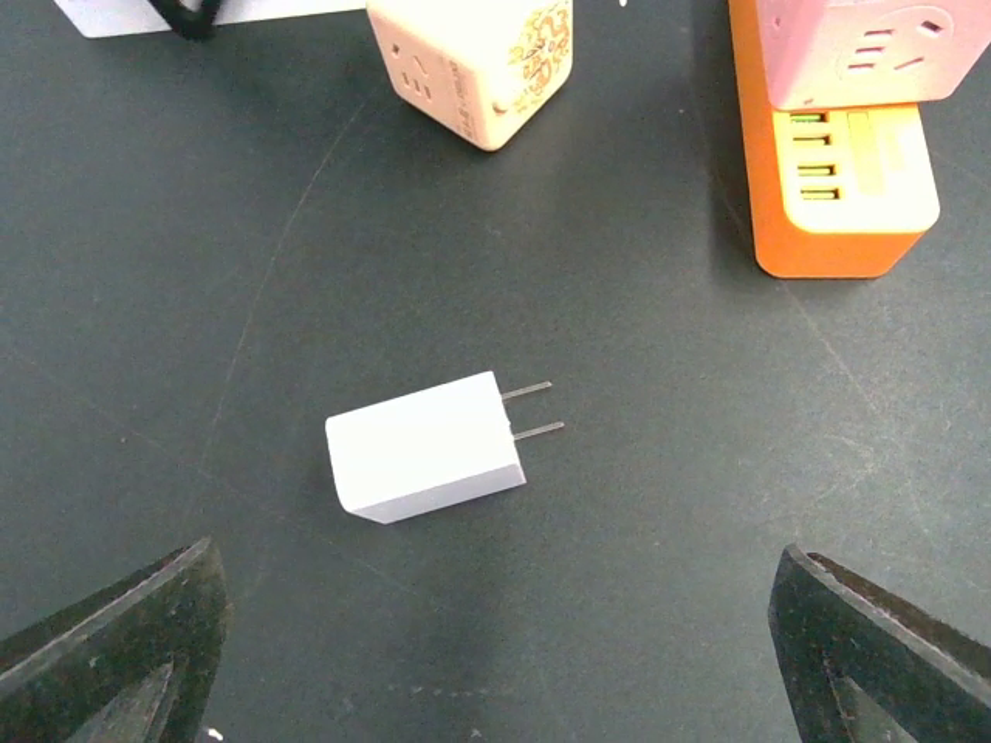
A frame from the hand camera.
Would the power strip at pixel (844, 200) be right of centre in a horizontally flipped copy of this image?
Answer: no
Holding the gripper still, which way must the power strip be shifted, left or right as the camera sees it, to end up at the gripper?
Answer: left
